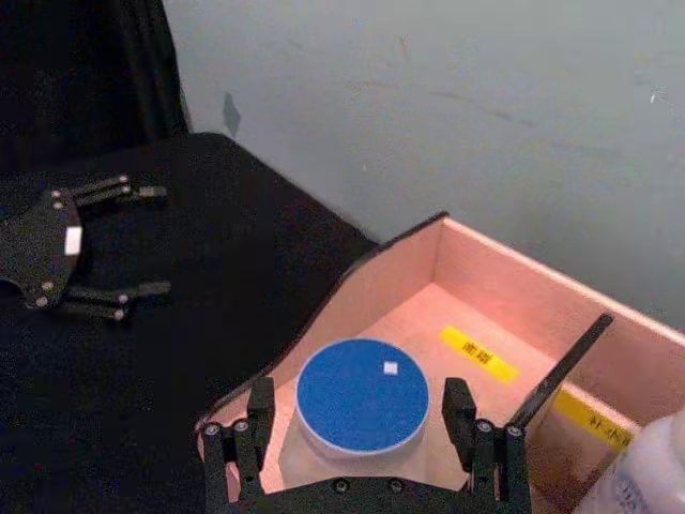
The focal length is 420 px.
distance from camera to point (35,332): 385 millimeters
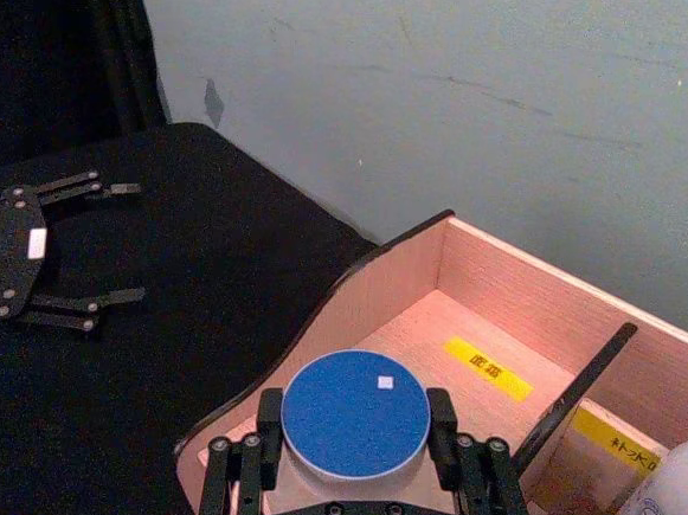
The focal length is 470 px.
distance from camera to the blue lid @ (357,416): 143 millimeters
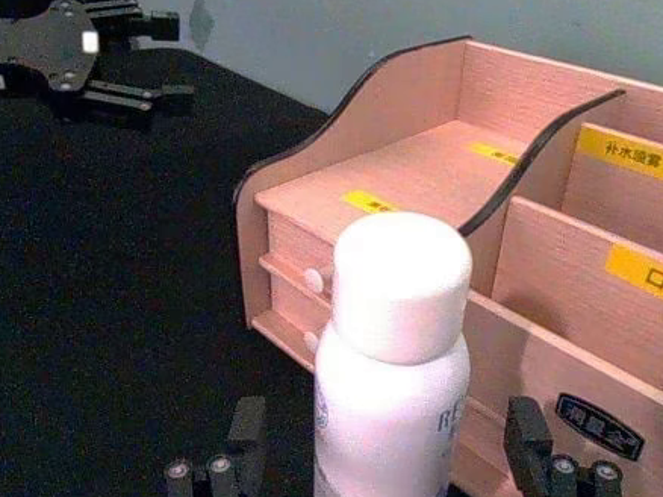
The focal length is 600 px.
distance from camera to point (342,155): 339 millimeters
